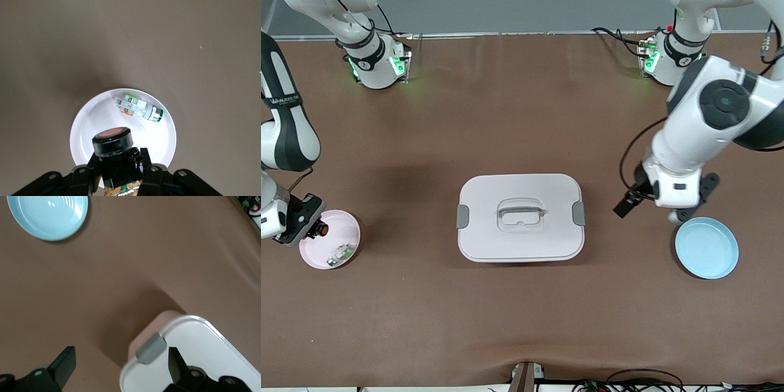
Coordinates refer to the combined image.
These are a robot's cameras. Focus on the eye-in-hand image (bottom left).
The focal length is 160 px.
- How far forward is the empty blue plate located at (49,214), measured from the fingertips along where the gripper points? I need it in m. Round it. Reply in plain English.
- Counting only the direction the gripper points, the empty blue plate located at (49,214) is ahead of the jaw tips by 0.25m.
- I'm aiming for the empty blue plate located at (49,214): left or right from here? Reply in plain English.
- To reach the empty blue plate located at (49,214), the hand has to go left.
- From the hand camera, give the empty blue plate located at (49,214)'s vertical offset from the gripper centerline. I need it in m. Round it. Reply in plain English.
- In the gripper's frame, the empty blue plate located at (49,214) sits relative to its pointing line, up or down, at 0.24m up.
